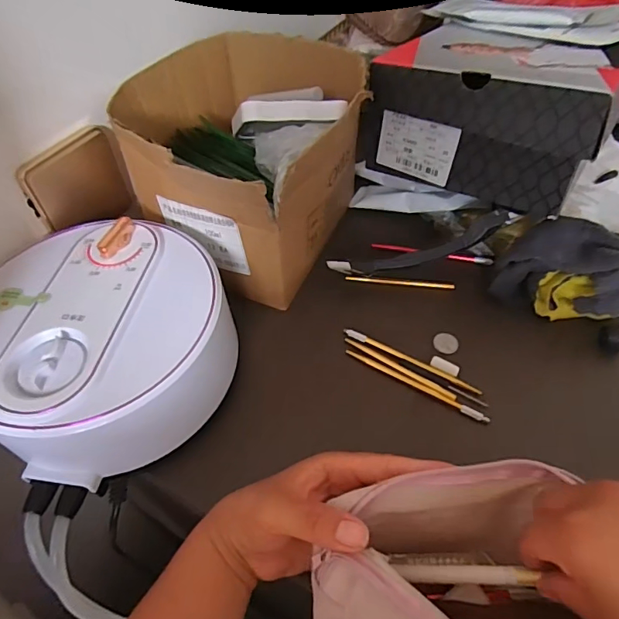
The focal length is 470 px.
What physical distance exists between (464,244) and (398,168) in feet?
0.373

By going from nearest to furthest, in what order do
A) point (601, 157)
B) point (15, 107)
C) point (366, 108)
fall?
point (15, 107)
point (366, 108)
point (601, 157)

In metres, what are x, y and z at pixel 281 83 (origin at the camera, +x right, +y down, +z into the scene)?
(-0.031, -0.250, 0.513)

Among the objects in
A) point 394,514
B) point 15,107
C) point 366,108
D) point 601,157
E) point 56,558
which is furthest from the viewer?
point 601,157

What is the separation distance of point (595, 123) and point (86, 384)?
421mm

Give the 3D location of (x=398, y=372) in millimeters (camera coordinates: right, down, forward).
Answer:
(78, 56, 410)

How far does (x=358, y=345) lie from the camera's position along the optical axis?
428 millimetres

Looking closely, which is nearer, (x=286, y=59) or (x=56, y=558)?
(x=56, y=558)

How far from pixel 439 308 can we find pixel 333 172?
165 mm

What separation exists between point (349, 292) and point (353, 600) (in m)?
0.278

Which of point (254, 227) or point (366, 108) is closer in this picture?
point (254, 227)

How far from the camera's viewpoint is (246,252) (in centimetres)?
40.9

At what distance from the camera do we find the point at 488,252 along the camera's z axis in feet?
1.597

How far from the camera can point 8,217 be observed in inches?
15.33

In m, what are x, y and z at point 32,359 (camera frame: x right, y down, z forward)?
(-0.188, 0.034, 0.316)

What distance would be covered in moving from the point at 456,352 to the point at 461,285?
0.087 metres

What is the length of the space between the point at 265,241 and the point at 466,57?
0.267 metres

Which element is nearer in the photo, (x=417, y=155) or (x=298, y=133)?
(x=298, y=133)

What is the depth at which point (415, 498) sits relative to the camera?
26.8 cm

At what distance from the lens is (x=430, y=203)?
513 mm

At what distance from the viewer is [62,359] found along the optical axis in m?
0.319

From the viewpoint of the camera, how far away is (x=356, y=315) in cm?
44.9

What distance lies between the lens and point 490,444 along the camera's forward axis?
1.229 ft
